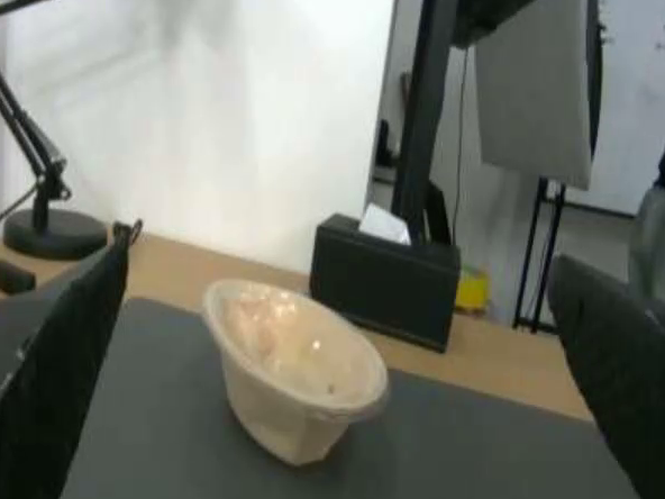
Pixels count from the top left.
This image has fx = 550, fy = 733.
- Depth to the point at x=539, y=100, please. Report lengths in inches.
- I'd estimate 76.5 in.
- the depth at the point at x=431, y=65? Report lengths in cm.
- 100.4 cm.
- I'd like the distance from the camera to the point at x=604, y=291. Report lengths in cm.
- Roughly 11.9 cm.
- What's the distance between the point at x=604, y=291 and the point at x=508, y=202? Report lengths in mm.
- Estimated: 3073 mm.
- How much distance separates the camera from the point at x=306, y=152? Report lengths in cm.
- I'd say 92.4 cm.
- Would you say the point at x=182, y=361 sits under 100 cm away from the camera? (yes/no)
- yes
